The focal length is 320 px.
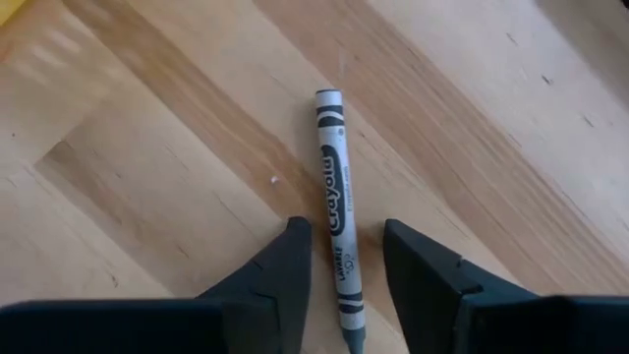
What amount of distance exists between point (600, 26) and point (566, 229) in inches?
2.82

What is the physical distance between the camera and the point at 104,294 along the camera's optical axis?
0.330ft

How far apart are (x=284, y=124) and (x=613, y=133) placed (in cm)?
11.6

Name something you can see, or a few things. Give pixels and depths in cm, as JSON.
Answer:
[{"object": "grey crayon", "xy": [335, 196], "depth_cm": 9.9}, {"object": "table", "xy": [147, 147], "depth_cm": 9.9}]

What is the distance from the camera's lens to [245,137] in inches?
4.00

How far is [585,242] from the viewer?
0.114m

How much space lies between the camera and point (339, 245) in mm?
101

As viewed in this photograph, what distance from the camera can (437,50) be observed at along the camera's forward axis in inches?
4.14

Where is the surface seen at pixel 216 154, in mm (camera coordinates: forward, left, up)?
(101, 33, 7)

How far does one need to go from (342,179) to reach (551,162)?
75mm

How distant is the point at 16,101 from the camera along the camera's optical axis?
95mm

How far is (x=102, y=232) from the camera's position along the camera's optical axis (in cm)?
9.9

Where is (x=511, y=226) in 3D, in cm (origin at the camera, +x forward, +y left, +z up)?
(11.1, -6.7, -1.7)

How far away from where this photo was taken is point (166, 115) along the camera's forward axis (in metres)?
0.099

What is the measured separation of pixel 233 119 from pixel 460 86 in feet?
0.249
